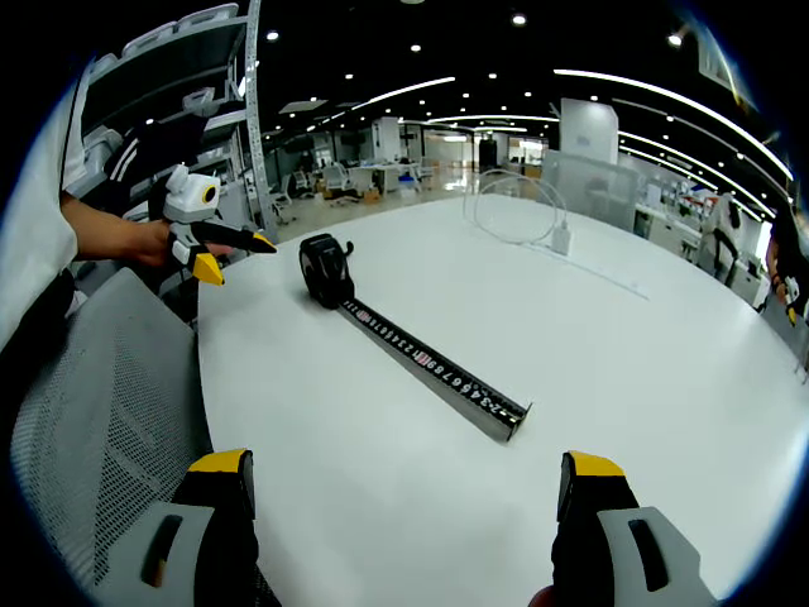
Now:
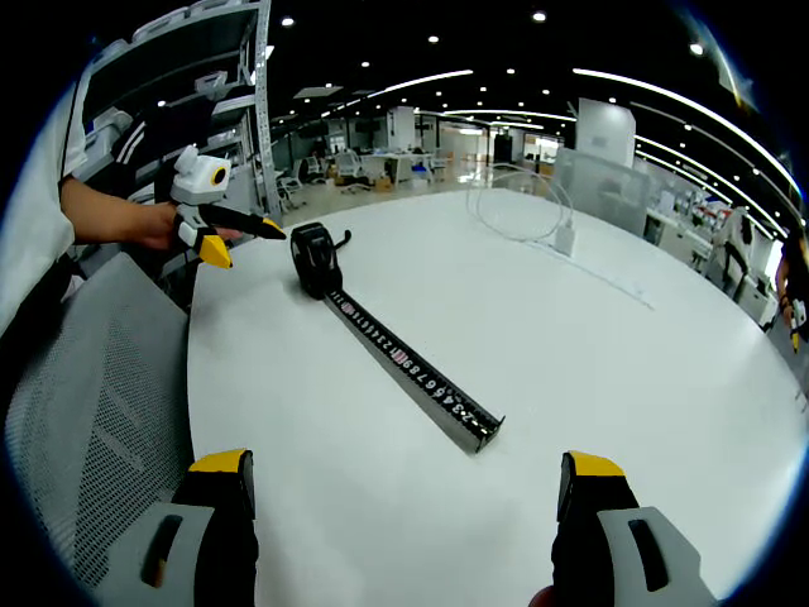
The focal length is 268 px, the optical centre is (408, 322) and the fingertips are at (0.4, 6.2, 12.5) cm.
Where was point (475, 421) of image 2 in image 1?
[504, 411]
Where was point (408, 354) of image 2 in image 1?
[432, 355]
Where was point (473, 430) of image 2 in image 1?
[503, 420]
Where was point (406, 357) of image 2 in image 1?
[429, 358]
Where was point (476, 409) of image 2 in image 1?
[503, 400]
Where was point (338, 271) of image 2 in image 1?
[349, 280]
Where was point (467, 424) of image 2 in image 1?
[496, 414]
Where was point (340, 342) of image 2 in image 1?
[358, 348]
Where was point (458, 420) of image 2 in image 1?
[487, 412]
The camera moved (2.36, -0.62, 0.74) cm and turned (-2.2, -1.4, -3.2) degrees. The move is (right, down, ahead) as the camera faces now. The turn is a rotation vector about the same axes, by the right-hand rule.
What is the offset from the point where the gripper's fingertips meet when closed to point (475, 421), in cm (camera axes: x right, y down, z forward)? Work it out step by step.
Match in image 1: (504, 411)
Lens distortion: too large to triangulate
Depth by eye: about 16.9 cm
Right of the camera: about 4.5 cm
Down from the camera: about 6.8 cm
Offset = (right, down, depth) - fingertips = (4.5, 6.8, 16.9) - (0.4, 6.2, 12.5) = (4.1, 0.6, 4.4) cm
Between the fingers? no
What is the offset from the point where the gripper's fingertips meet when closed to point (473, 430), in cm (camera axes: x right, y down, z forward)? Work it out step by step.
Match in image 1: (503, 420)
Lens distortion: too large to triangulate
Depth by eye: about 16.4 cm
Right of the camera: about 4.3 cm
Down from the camera: about 7.2 cm
Offset = (right, down, depth) - fingertips = (4.3, 7.2, 16.4) - (0.4, 6.2, 12.5) = (3.9, 1.0, 3.9) cm
Between the fingers? no
